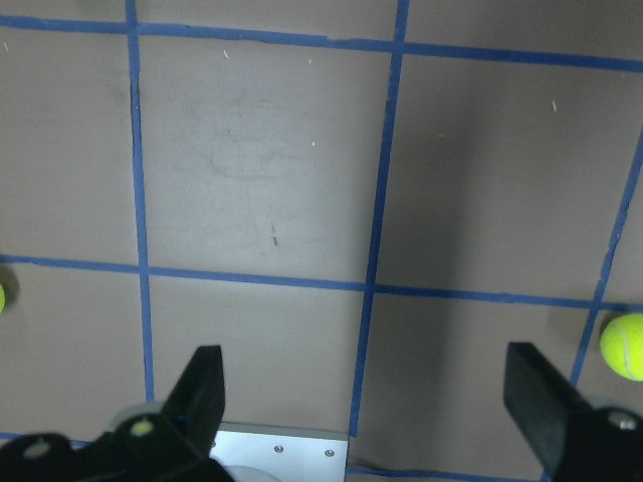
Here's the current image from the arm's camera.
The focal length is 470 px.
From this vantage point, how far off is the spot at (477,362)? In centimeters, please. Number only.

52.0

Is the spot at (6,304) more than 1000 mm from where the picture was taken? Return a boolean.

False

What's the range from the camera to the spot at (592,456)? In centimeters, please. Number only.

8.7

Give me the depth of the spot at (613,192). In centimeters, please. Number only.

45.6

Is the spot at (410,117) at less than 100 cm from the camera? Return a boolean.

True

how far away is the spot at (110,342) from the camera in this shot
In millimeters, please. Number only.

523

